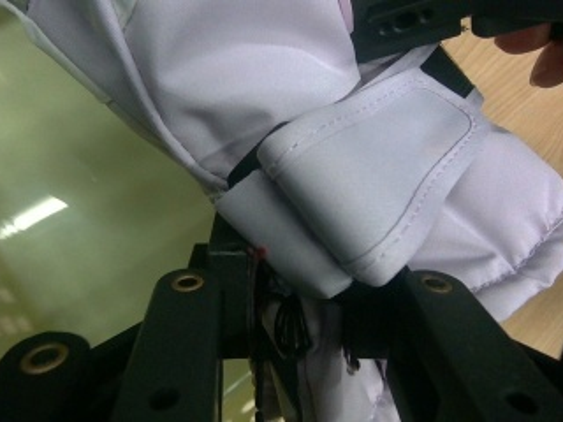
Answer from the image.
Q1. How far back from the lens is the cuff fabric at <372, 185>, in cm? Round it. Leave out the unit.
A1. 8

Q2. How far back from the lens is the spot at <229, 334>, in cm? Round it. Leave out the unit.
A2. 8

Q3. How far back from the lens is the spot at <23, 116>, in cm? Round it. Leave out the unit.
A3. 19

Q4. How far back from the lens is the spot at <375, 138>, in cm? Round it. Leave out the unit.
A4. 9

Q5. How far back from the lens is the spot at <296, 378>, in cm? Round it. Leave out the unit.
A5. 8

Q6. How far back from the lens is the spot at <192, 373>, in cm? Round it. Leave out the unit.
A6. 5

